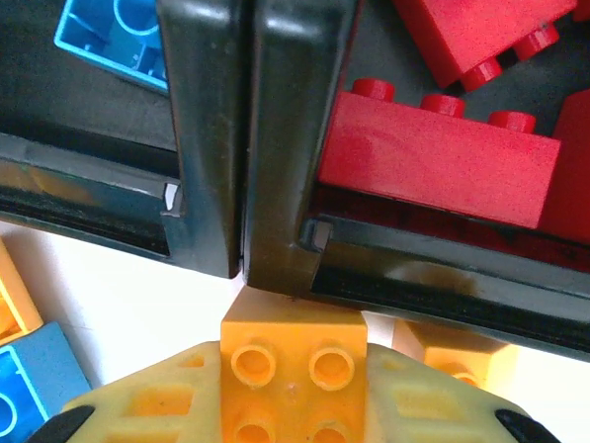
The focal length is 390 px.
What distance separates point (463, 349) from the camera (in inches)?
3.63

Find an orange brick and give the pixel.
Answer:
(291, 338)

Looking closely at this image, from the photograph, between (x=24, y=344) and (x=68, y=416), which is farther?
(x=24, y=344)

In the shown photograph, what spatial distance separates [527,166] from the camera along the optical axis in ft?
0.27

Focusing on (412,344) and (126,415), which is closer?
(126,415)

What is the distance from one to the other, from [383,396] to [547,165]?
2.32 inches

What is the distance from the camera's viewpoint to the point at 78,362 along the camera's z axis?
0.12 meters

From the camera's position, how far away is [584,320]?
0.08 meters

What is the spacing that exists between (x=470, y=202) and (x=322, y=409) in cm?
5.4

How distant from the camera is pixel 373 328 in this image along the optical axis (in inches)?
4.74

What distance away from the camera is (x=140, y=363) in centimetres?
12.4

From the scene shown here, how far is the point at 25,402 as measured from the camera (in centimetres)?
10.4

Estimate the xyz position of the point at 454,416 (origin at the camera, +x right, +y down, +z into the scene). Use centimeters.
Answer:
(2.7, 3.3, 6.5)

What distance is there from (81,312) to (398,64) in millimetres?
123

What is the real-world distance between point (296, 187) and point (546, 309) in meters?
0.06

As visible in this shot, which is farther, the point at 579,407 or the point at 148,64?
the point at 579,407

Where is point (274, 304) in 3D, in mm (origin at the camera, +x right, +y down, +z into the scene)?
(-5, 19, 91)

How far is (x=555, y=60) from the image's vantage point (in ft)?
0.36
